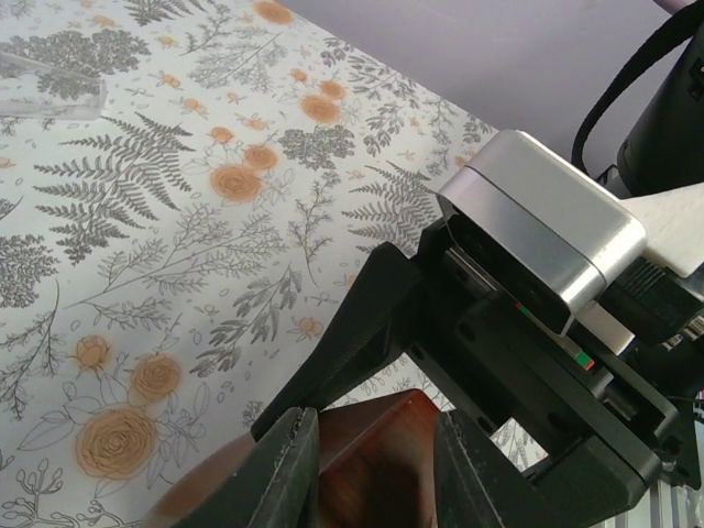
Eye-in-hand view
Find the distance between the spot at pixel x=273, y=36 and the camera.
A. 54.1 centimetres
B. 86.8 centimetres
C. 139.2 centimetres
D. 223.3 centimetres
A
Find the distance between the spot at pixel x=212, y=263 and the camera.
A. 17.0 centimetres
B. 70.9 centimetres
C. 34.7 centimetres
C
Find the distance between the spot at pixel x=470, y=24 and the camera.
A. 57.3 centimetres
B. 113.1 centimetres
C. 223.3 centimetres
A
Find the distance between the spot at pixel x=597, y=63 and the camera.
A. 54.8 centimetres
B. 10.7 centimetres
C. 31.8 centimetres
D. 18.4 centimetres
A
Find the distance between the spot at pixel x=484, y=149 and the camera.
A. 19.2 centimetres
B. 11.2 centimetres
B
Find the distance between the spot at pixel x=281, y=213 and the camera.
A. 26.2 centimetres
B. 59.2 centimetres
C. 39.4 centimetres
C
